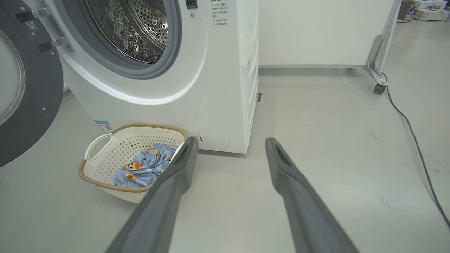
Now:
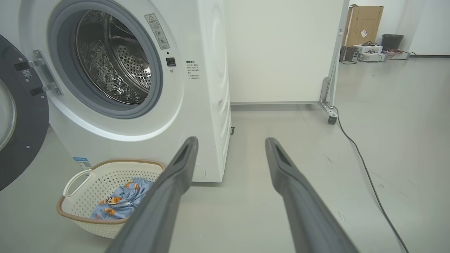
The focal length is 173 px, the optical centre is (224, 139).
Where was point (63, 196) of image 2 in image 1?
[85, 160]
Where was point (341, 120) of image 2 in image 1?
[390, 89]
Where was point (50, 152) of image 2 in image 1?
[76, 115]
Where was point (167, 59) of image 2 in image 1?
[187, 0]
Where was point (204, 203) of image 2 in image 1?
[226, 175]
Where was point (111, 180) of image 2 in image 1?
[133, 144]
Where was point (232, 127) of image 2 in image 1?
[259, 93]
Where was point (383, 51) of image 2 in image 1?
[447, 7]
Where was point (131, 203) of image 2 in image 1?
[152, 170]
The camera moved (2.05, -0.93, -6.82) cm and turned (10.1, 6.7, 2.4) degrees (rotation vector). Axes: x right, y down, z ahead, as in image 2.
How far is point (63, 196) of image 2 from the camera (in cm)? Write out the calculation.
Same point in image 1: (85, 160)
Lens distortion: too large to triangulate
Depth by eye: about 49.2 cm
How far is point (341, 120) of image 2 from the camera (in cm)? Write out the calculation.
Same point in image 1: (390, 89)
Lens distortion: too large to triangulate
Depth by eye: about 103.0 cm
